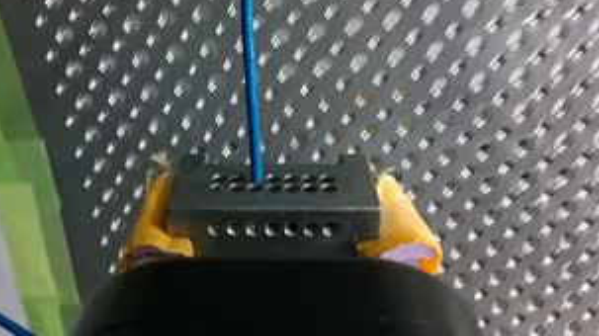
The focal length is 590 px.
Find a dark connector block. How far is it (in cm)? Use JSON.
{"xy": [273, 228], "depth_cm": 11.6}
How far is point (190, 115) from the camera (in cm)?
34.3
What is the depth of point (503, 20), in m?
0.30
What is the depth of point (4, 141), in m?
0.36
